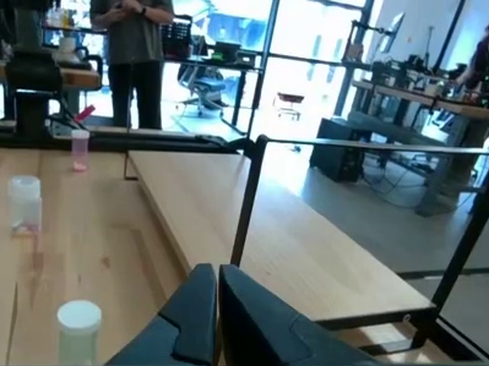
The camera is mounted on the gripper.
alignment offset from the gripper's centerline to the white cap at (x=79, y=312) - 77 mm to the left and 84 mm down
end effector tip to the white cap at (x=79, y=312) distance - 161 mm
